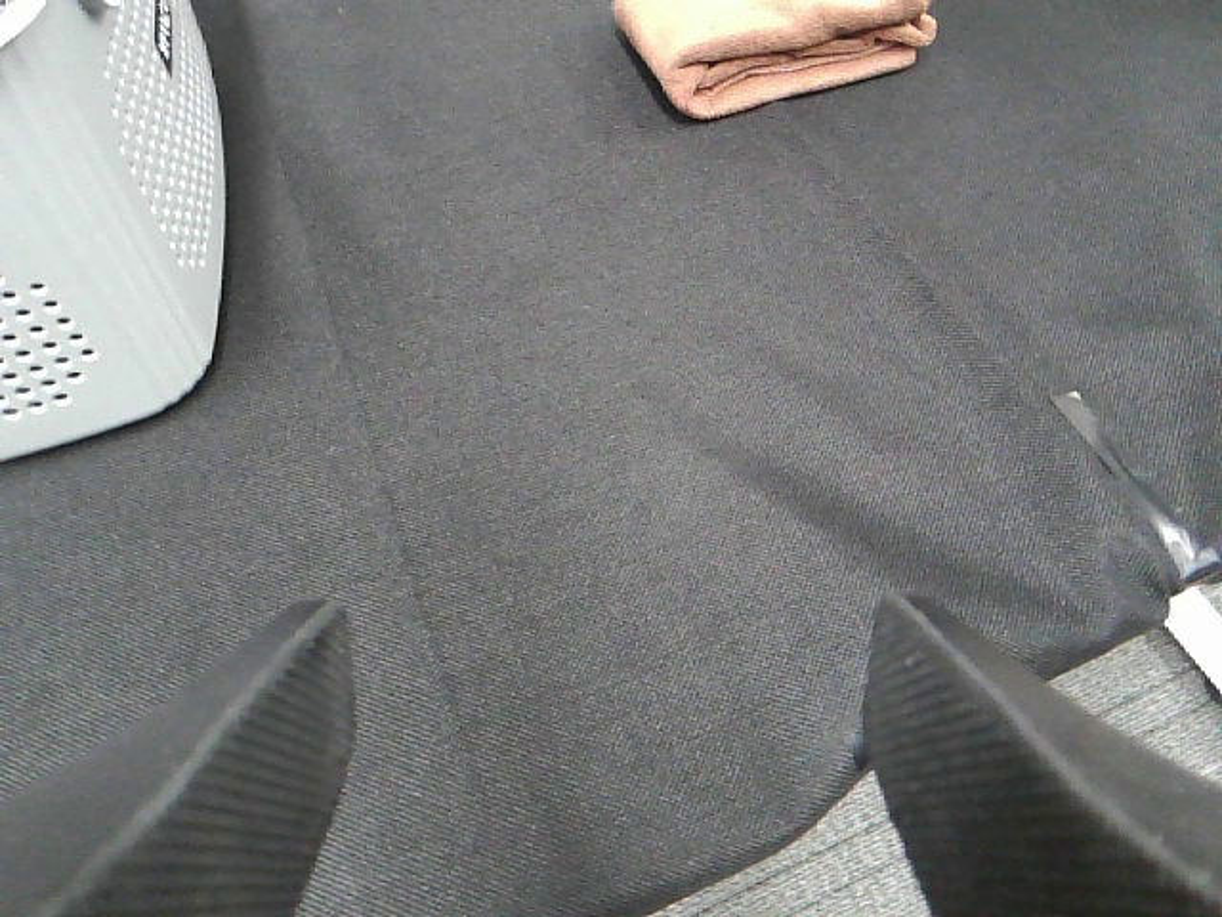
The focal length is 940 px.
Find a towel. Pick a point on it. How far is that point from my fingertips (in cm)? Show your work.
Where the fingertips would meet: at (607, 664), depth ≈ 12.1 cm
Towel: at (774, 46), depth ≈ 51.9 cm
Forward = object depth - fingertip depth = 51.9 - 12.1 = 39.8 cm
Right of the fingertips ≈ 9.1 cm
Down from the fingertips ≈ -23.4 cm
Total distance = √(forward² + right² + down²) = √(39.8² + 9.1² + (-23.4)²) = 47.1 cm
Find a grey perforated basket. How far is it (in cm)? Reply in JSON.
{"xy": [96, 232], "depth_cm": 34.9}
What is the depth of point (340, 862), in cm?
31.9
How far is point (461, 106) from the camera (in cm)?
56.0
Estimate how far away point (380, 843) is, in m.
0.322
